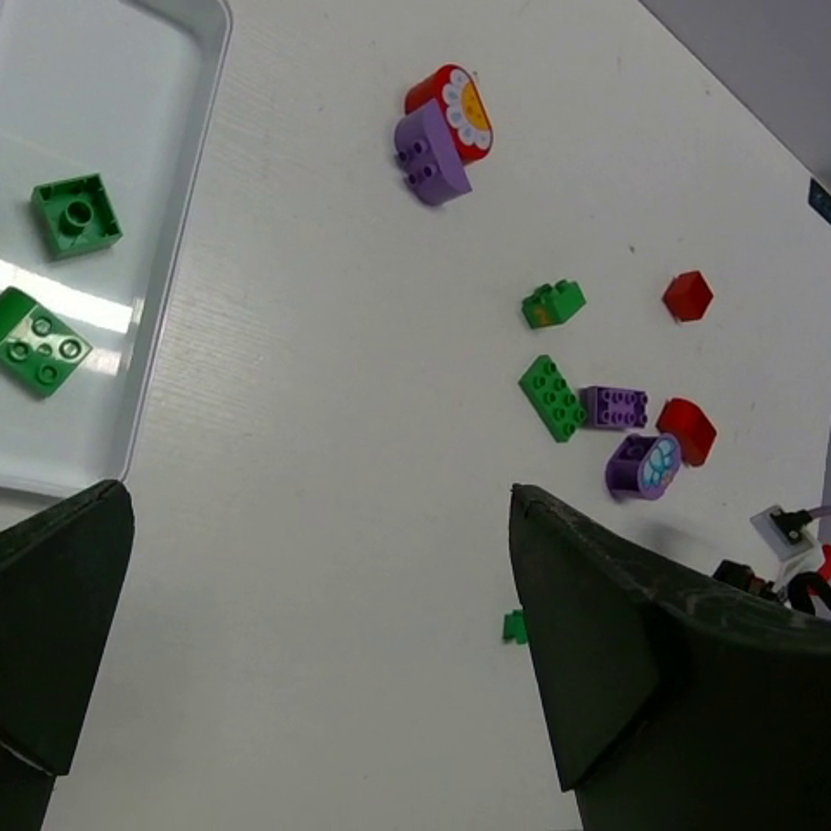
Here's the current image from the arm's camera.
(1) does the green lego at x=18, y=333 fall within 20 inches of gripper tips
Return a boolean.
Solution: true
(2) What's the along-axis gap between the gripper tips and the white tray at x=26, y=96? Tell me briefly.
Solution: About 10.0 inches.
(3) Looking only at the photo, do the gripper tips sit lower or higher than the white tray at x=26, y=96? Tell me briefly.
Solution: The gripper tips are lower in the photo.
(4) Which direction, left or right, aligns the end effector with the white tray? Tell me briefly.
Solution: Going by the photo, left.
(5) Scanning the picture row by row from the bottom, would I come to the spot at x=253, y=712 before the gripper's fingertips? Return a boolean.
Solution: True.
